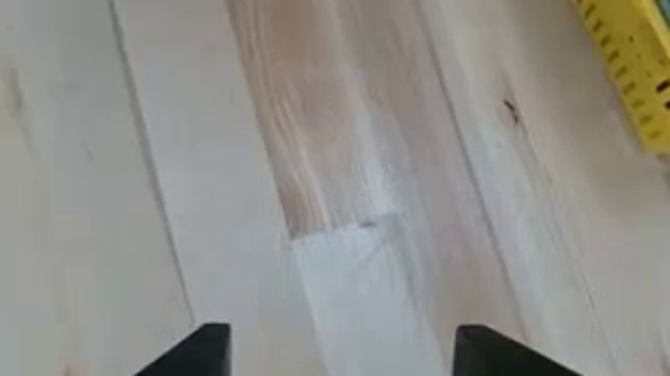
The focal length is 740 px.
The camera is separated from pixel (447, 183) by 11.9 inches.
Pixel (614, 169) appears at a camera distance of 12.4 inches.
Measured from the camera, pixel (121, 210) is 11.0 inches away.
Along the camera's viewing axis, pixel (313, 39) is 12.1 inches out.
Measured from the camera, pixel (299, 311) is 11.1 inches away.
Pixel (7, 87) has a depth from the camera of 11.2 inches.
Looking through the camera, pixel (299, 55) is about 12.0 inches away.
